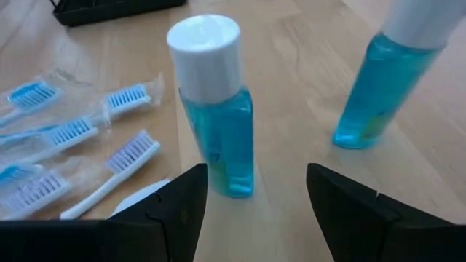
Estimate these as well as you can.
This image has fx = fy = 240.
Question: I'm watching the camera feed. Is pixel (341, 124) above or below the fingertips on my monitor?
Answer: Pixel (341, 124) appears above the fingertips in the image.

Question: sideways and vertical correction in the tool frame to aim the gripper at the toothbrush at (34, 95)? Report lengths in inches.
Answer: It's 6 inches to the left and 1 inch up in the gripper's frame.

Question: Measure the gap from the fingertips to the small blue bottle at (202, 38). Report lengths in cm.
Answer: I'd put it at 6 centimetres.

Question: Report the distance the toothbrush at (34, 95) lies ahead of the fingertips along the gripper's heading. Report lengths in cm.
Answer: 5 centimetres forward.

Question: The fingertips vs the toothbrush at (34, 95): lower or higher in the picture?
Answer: The fingertips are lower in the picture.

